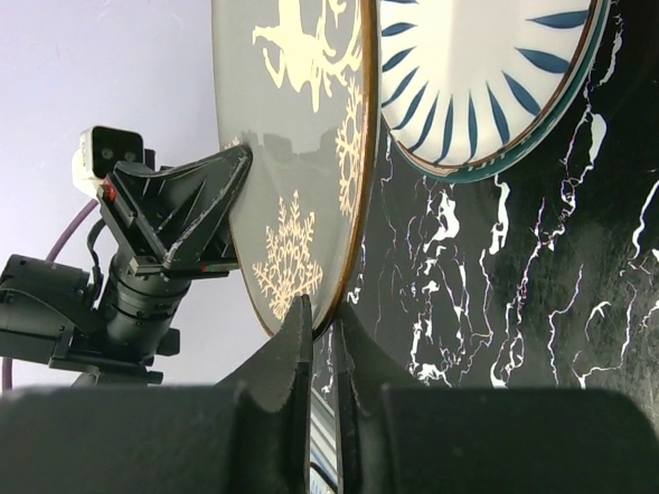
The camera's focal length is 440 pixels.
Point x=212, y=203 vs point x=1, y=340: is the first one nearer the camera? Yes
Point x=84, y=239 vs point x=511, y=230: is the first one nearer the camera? No
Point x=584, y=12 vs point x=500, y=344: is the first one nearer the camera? Yes
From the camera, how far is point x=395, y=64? Its depth is about 363mm.
